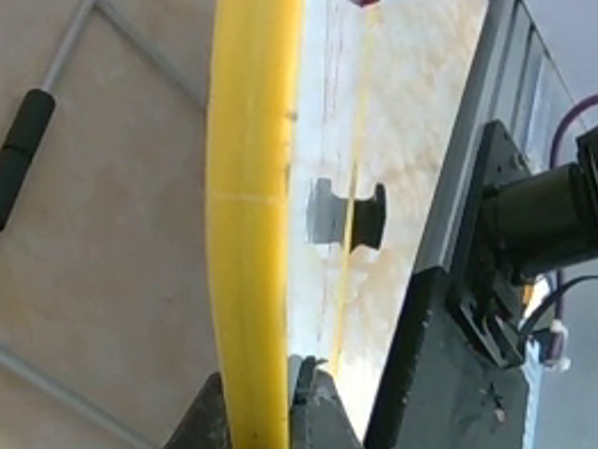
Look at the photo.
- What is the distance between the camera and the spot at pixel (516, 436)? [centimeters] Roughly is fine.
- I'd say 53 centimeters.
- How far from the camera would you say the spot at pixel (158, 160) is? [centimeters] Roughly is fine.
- It's about 34 centimeters away.
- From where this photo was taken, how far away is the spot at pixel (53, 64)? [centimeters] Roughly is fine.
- It's about 30 centimeters away.
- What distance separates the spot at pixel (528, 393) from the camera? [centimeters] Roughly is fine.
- Somewhere near 56 centimeters.
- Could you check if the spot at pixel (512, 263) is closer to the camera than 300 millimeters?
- No.
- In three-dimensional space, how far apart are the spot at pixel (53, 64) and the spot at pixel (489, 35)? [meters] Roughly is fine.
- About 0.49 meters apart.
